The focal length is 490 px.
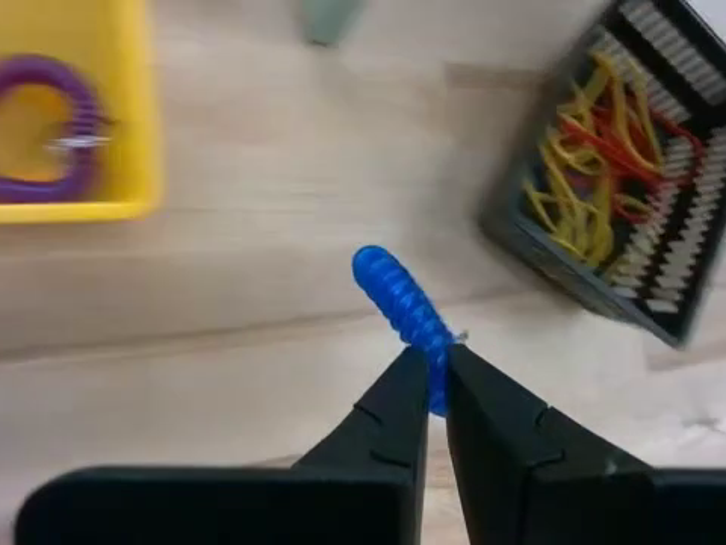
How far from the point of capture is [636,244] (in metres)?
0.258

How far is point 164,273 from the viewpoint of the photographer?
0.647 ft

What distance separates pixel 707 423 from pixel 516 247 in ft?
0.596

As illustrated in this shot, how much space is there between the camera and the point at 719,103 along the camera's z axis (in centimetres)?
25.8

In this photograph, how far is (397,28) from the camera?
0.238 meters

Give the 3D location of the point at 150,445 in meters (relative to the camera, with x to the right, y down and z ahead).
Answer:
(-0.081, 0.067, 0.191)

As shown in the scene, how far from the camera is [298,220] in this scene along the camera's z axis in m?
0.216

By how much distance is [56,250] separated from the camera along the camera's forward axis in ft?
0.611

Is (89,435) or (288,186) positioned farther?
(288,186)

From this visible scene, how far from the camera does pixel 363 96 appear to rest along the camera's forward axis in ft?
0.754

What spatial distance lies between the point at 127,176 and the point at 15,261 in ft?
0.161

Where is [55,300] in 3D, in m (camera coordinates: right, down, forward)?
(-0.113, 0.010, 0.185)

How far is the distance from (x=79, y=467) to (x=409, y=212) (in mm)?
168

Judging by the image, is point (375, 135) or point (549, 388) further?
point (549, 388)

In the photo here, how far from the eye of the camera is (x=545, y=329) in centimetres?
25.3

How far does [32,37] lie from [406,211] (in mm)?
161

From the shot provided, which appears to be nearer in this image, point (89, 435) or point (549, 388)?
point (89, 435)
